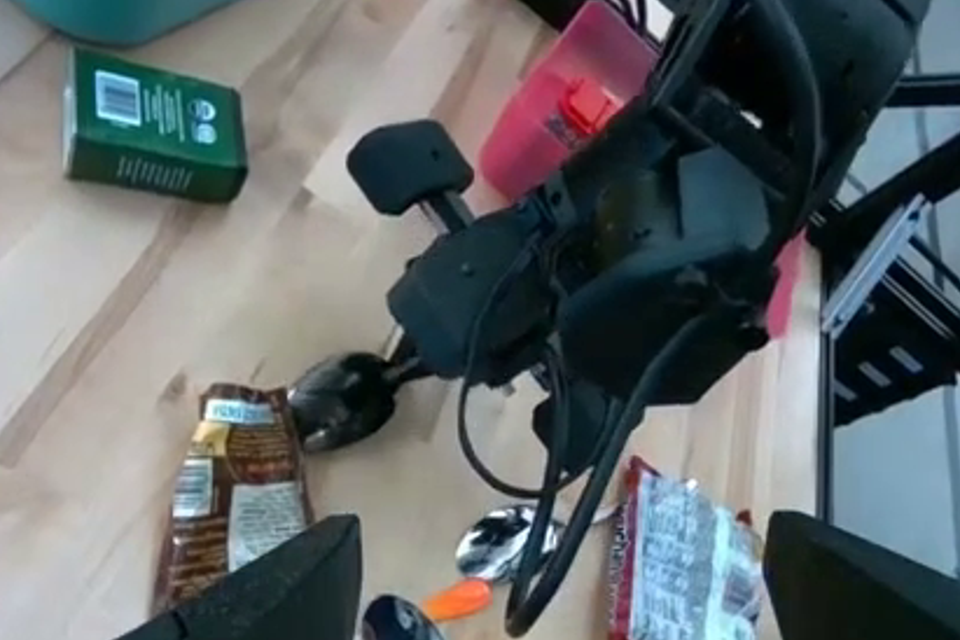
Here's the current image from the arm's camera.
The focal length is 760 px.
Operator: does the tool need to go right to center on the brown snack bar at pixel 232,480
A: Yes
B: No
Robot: B
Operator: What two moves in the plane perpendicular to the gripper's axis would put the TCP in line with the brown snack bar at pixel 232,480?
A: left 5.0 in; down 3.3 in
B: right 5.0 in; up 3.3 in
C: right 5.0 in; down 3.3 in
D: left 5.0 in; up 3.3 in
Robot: A
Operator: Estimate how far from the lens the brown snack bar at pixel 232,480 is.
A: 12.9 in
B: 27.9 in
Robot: A
